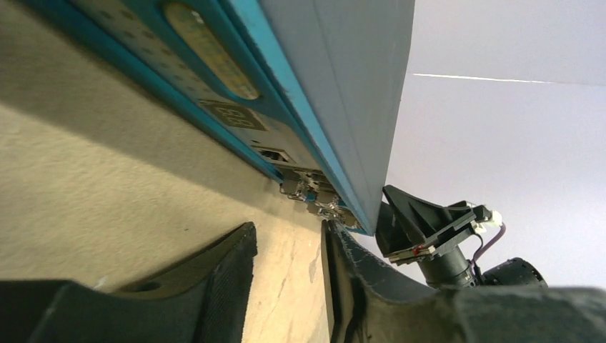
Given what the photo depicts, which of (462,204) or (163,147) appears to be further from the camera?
(462,204)

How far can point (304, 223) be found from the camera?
24.0 cm

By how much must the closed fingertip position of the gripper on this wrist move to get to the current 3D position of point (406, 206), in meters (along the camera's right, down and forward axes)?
(0.128, 0.015, 0.224)

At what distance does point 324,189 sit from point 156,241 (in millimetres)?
85

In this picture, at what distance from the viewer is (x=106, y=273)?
7.8cm

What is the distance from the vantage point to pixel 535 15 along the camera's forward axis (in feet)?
1.628

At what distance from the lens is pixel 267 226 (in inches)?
6.74

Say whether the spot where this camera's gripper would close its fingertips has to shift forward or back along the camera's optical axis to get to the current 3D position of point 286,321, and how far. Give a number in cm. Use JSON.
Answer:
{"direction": "forward", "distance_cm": 9.1}

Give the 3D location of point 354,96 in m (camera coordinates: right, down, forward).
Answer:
(0.017, -0.030, 0.116)

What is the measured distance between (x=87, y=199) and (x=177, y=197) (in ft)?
0.098

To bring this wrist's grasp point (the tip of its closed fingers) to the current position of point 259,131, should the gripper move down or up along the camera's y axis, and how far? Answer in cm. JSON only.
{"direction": "up", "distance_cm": 3.8}

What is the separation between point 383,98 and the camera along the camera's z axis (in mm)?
212

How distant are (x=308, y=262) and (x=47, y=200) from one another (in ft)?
0.744

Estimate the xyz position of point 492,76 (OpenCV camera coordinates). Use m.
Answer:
(0.395, -0.210, 0.650)

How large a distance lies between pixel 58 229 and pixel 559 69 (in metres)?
0.779

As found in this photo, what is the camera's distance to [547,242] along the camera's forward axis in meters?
0.557

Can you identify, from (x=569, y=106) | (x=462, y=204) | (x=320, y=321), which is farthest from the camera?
(x=569, y=106)

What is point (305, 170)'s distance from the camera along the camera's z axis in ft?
0.432

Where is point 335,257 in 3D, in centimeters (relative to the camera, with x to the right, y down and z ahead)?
(1.0, 3.1, 11.6)

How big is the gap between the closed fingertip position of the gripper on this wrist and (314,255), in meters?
0.150

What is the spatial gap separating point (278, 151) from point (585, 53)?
68.9 centimetres

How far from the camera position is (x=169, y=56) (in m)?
0.064

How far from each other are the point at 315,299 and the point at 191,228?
0.249 m

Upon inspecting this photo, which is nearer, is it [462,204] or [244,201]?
[244,201]

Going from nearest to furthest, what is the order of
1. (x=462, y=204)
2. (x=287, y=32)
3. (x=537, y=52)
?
(x=287, y=32), (x=462, y=204), (x=537, y=52)

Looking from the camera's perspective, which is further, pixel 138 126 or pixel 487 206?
pixel 487 206

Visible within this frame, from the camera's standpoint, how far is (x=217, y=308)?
0.081 m
